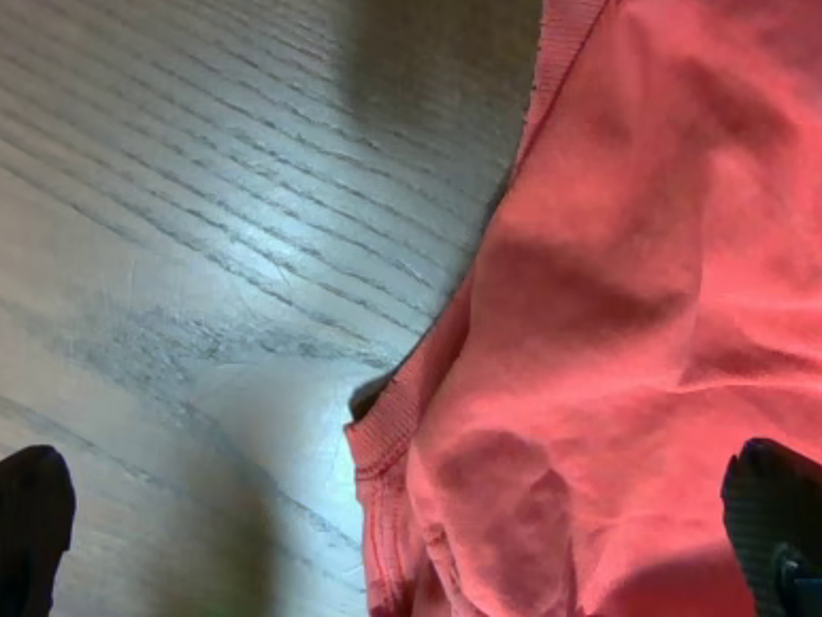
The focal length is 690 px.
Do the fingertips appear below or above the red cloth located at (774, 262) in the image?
below
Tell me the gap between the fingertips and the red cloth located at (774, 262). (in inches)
4.8in
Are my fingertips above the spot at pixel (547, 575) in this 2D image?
yes
